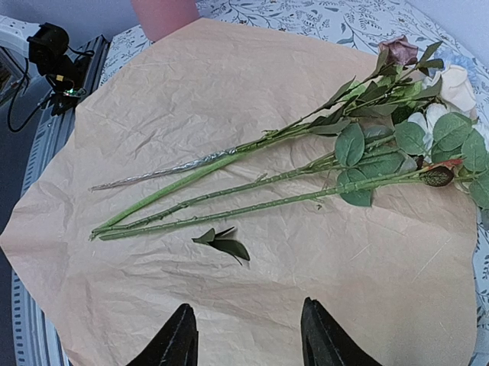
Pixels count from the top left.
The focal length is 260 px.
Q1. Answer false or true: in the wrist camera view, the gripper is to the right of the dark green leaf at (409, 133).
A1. false

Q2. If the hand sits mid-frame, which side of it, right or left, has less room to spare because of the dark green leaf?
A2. right

